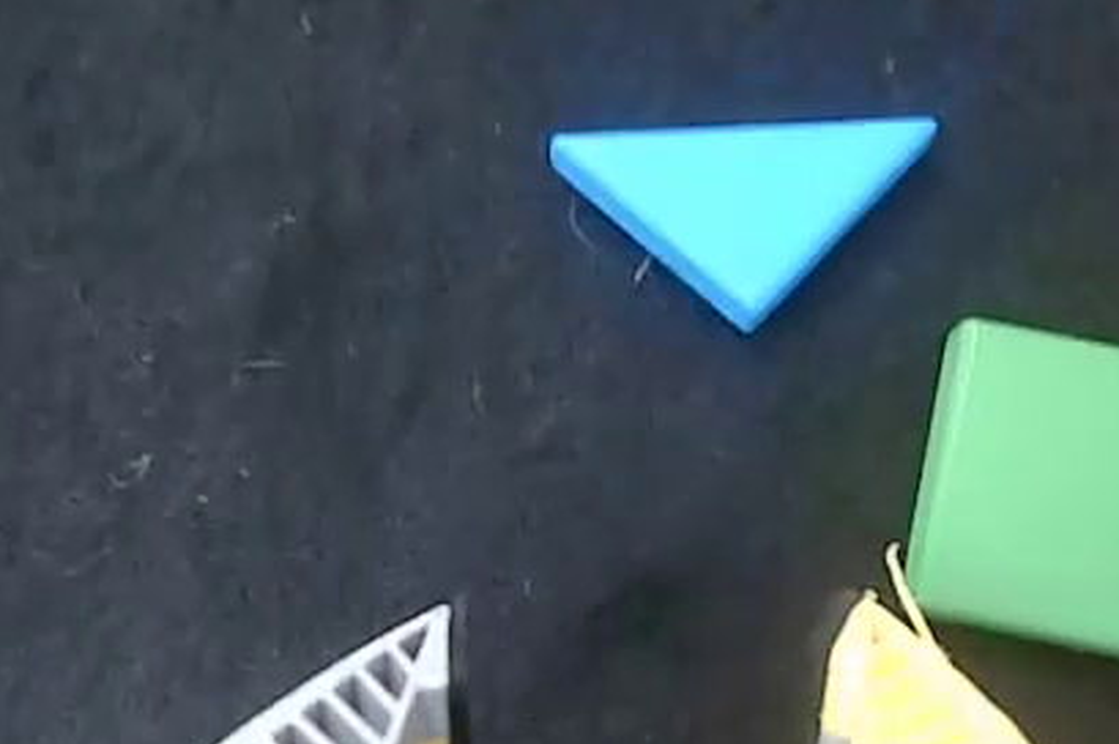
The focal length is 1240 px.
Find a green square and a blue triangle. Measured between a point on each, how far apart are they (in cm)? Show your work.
Green square: at (1087, 488), depth ≈ 14.2 cm
Blue triangle: at (745, 201), depth ≈ 15.4 cm
Difference across the image ≈ 5.1 cm
Depth difference = 15.4 - 14.2 = 1.2 cm
Distance = sqrt(difference across the image^2 + depth difference^2) = sqrt(5.1^2 + 1.2^2) = 5.2 cm
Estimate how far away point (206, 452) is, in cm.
16.1
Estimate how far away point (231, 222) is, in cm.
16.6
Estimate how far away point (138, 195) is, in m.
0.167
